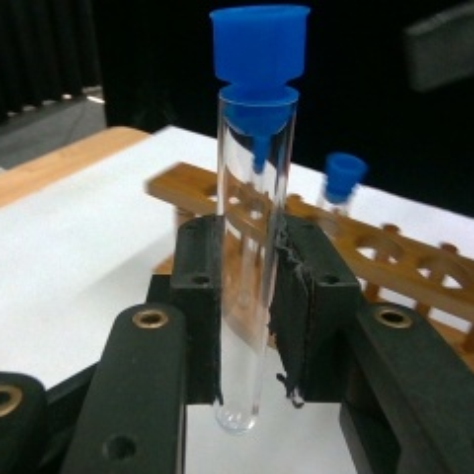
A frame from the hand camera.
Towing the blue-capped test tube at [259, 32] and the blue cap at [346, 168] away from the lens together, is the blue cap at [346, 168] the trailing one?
no

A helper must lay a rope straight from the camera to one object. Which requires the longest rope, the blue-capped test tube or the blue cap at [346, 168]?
the blue cap

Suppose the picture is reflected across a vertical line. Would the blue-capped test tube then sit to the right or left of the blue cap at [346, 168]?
right

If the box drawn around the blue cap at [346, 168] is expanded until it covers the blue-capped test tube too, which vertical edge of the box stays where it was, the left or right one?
right

